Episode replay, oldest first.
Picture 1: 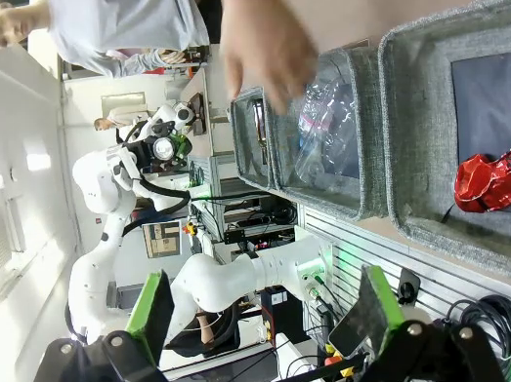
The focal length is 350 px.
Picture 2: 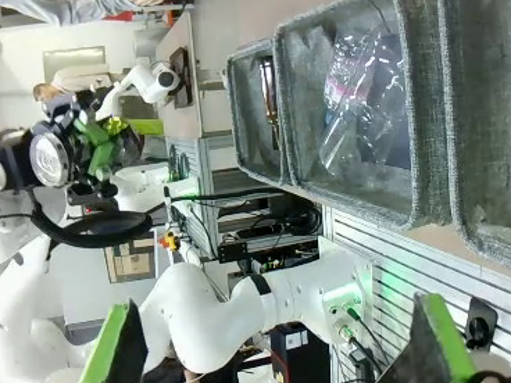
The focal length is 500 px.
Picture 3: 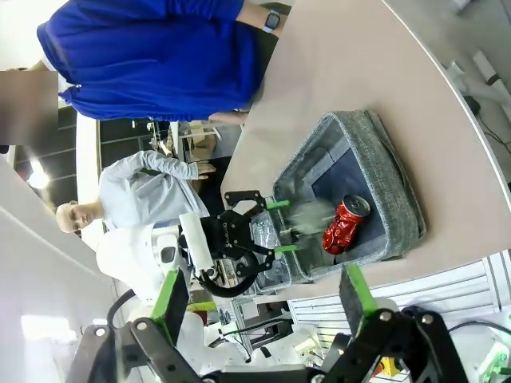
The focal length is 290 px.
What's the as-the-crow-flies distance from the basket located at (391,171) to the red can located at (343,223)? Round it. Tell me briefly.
Somewhere around 14 cm.

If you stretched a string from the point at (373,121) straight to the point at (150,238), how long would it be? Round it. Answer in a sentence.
I get 40 cm.

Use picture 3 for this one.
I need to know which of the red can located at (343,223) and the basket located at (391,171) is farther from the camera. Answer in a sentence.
It would be the red can.

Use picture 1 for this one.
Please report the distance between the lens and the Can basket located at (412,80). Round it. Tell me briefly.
Around 36 cm.

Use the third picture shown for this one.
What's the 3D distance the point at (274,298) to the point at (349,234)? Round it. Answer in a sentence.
They're about 63 cm apart.

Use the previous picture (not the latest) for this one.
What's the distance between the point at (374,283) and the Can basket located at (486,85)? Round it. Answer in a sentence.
They're about 65 cm apart.

